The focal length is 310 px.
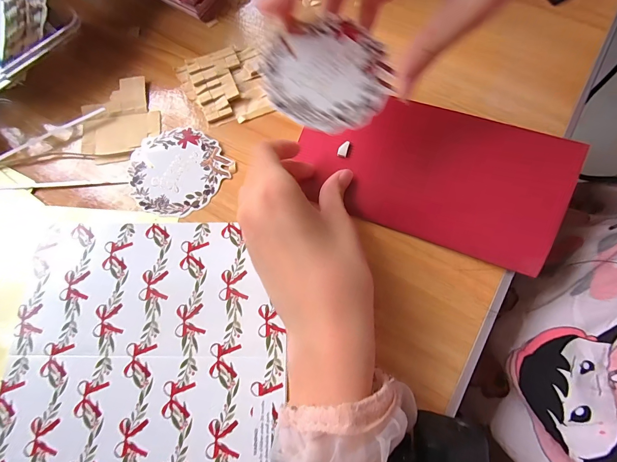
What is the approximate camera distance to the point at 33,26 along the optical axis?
0.225 meters

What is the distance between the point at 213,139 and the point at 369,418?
8.03 inches

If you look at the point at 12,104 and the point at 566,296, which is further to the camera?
the point at 12,104

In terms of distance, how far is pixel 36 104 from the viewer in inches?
9.97

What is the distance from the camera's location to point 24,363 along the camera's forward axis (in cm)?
19.4

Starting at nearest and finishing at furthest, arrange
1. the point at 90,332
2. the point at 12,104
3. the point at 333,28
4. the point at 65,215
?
the point at 333,28
the point at 90,332
the point at 65,215
the point at 12,104

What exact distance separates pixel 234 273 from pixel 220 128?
11.3cm

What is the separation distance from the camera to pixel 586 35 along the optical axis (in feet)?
0.816

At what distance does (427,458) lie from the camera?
0.446 ft

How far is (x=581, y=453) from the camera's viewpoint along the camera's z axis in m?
0.149

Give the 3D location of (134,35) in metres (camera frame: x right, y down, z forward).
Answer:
(-0.150, -0.169, 0.272)

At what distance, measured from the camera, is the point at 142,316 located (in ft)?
0.653

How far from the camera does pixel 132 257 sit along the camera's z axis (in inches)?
8.31

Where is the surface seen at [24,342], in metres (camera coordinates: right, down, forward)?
(-0.178, 0.070, 0.197)

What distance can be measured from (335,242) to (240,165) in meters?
0.111

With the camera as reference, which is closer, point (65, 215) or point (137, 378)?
point (137, 378)

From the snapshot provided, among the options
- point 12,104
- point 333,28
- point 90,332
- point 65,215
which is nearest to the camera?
point 333,28

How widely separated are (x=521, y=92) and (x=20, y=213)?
0.378 metres

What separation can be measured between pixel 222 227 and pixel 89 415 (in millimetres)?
134

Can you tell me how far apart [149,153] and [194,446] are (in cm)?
19.5

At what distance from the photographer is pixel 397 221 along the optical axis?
212 millimetres

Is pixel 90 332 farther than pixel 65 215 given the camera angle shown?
No

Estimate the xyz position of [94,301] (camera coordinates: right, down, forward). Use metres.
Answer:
(-0.138, 0.045, 0.203)
